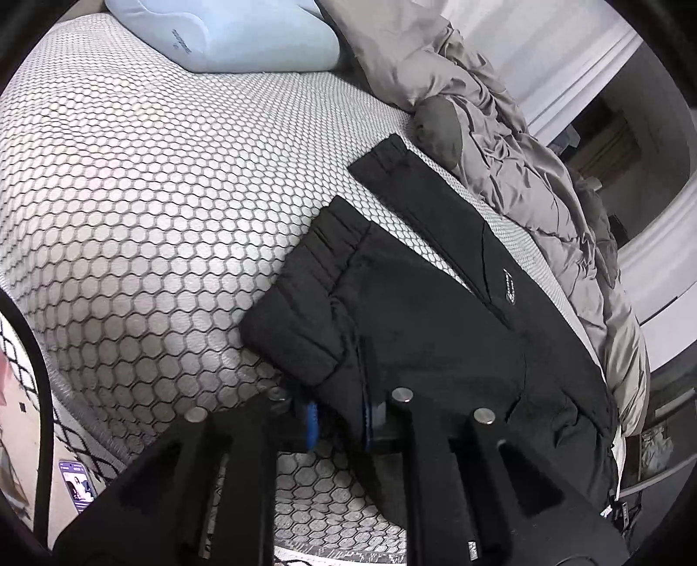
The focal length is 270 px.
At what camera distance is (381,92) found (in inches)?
20.96

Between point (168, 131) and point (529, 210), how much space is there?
0.795 m

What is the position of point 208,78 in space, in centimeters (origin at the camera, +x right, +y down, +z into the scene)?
(-17.9, -26.3, 25.5)

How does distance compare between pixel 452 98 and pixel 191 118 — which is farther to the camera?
pixel 452 98

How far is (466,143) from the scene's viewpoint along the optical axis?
0.500 m

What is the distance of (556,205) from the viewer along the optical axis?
62.1 cm

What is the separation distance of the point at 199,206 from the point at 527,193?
76.7 centimetres

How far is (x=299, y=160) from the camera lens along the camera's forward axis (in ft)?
0.824

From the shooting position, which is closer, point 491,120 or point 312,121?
point 312,121

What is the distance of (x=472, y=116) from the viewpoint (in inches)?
21.51

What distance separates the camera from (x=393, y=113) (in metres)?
0.544

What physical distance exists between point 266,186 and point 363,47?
51.9cm

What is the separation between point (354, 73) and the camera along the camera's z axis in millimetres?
523

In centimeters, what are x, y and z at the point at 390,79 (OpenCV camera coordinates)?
(11.2, -45.5, 50.1)

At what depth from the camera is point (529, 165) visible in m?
0.671

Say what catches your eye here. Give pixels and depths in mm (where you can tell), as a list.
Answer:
- pale blue pillow [235, 34]
- rumpled grey quilt [522, 144]: 687 mm
- black fabric pants [427, 314]
- bed [152, 209]

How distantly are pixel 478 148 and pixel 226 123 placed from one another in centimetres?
54.9

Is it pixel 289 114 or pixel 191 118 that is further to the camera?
pixel 289 114
